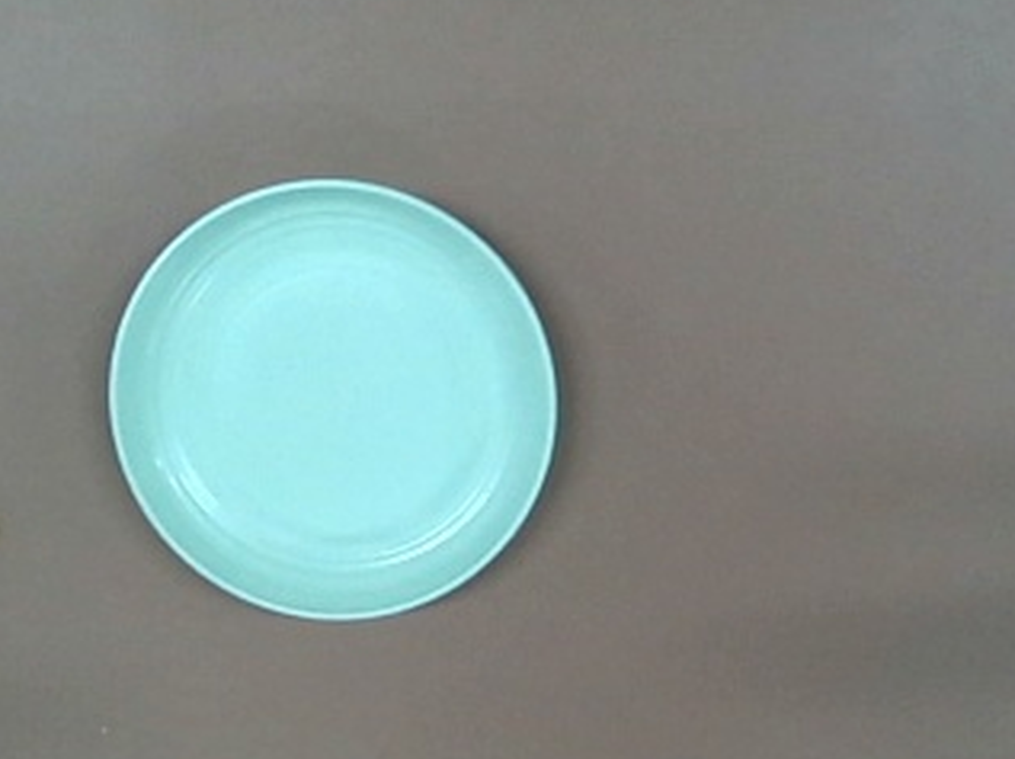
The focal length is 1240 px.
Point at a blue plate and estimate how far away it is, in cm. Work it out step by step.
Position in the image: (334, 395)
Edges: (110, 398), (555, 398)
Size in pixels = 555 - 110 = 445 px
Actual size ≈ 19.9 cm
Distance = focal length × actual size / size in pixels = 1240 × 19.9 / 445 = 55.5 cm
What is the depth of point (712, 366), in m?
0.572
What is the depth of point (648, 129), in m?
0.548
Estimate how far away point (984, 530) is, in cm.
59.0
